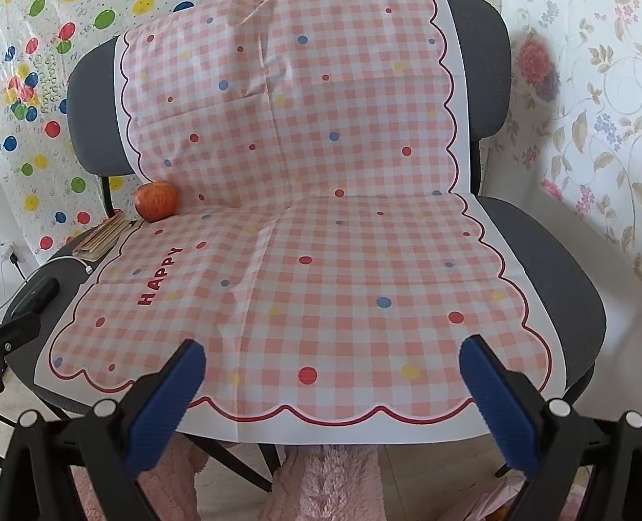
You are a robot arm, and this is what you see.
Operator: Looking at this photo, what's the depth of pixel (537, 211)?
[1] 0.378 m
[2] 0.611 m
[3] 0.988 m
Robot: [2]
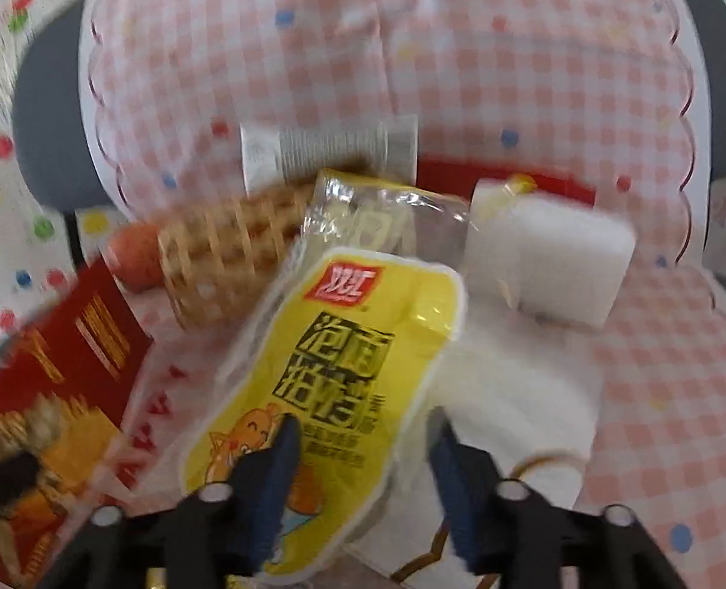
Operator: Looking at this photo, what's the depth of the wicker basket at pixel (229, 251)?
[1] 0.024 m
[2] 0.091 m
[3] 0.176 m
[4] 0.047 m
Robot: [3]
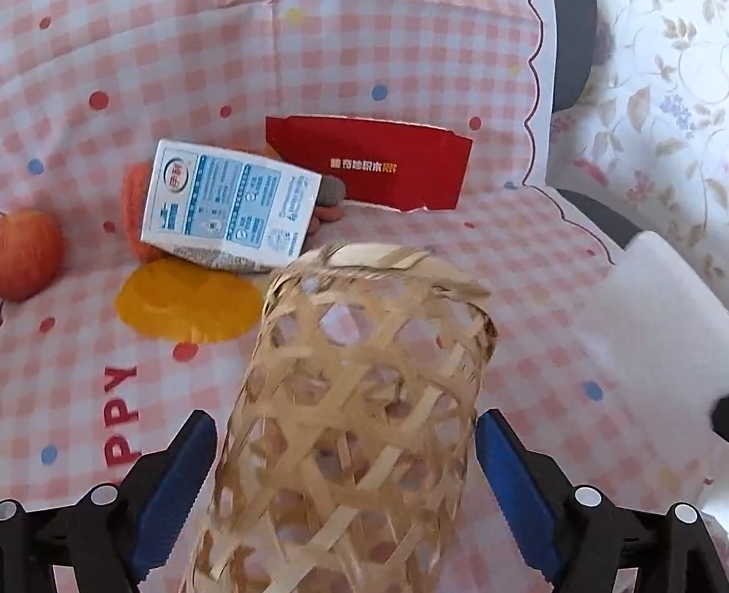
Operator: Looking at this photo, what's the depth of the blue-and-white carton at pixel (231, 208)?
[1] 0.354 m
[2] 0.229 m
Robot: [2]
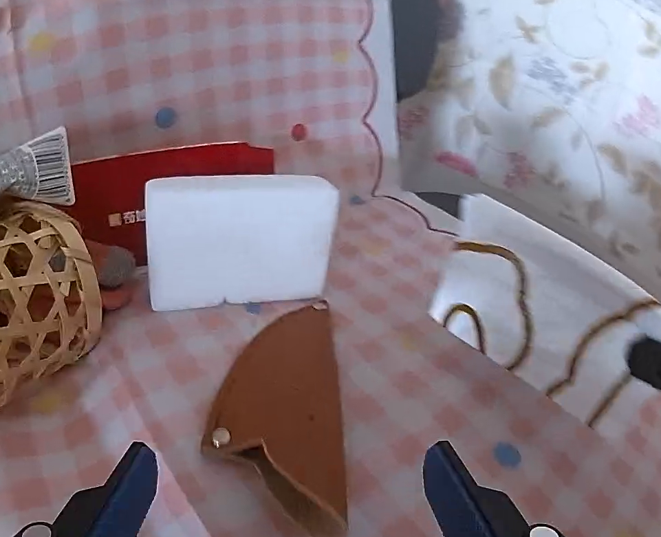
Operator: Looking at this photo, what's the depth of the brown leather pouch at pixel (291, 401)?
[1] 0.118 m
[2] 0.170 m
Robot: [2]
